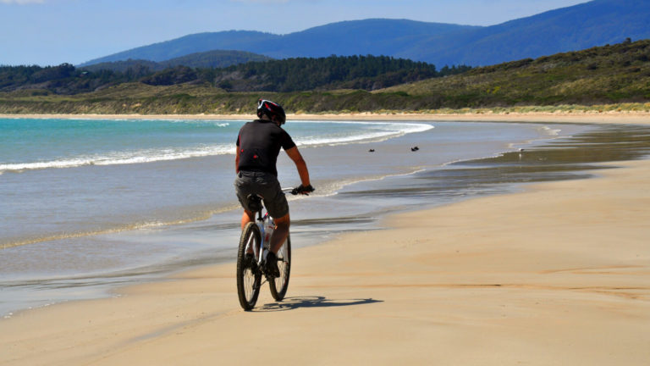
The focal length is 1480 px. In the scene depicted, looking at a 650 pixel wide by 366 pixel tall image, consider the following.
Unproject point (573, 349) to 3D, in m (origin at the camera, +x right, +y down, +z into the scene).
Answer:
(1.37, 0.92, 8.14)

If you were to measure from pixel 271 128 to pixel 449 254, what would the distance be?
15.6 ft

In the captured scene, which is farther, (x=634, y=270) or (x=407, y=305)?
(x=634, y=270)

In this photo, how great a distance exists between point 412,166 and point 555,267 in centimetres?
2991

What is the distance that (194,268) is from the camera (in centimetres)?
1598

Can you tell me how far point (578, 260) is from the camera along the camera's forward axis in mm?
14586

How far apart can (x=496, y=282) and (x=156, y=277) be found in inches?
151

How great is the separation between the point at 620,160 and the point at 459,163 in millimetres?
5433

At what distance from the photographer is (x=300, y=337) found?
362 inches

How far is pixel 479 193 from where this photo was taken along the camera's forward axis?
1117 inches

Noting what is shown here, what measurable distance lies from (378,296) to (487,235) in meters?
6.30

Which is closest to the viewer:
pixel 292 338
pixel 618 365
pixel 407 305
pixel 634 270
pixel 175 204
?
pixel 618 365

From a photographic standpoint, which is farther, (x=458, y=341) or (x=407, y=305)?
(x=407, y=305)

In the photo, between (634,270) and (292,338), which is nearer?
(292,338)

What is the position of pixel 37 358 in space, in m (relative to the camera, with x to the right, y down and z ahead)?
(-1.79, 1.10, 9.23)

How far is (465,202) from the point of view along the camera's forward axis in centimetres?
2581

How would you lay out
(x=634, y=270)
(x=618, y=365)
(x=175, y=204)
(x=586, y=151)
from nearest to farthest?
1. (x=618, y=365)
2. (x=634, y=270)
3. (x=175, y=204)
4. (x=586, y=151)

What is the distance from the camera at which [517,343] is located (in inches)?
330

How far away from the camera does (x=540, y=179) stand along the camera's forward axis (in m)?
32.8

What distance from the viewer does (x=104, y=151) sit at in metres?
71.2

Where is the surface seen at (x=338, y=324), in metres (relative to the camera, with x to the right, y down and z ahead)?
(0.09, 0.94, 9.77)

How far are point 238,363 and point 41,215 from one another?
16.8 metres

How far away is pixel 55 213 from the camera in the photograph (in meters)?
25.0
